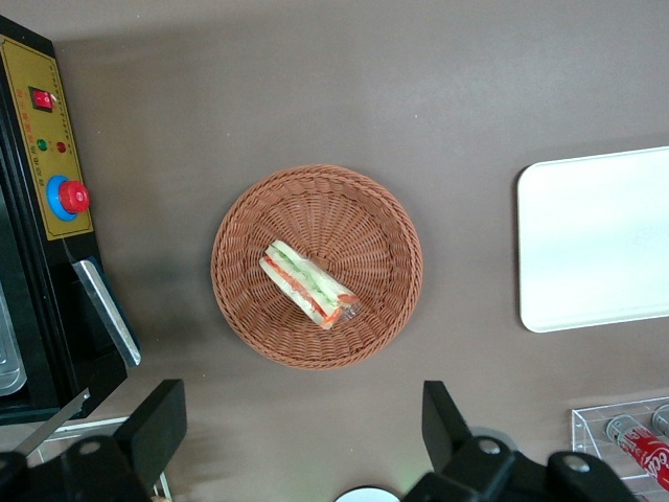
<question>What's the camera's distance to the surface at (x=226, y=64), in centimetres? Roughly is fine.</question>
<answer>The camera is 55 centimetres from the surface at (x=226, y=64).</answer>
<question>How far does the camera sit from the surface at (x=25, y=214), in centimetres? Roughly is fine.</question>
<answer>Somewhere near 45 centimetres.</answer>
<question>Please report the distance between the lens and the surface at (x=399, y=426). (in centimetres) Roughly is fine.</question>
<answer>I'd estimate 68 centimetres.</answer>
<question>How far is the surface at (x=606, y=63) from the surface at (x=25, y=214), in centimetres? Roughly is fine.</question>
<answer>approx 77 centimetres</answer>
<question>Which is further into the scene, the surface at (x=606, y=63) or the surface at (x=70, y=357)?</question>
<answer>the surface at (x=606, y=63)</answer>
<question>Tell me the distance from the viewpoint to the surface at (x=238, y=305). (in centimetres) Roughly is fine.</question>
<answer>Around 59 centimetres.</answer>
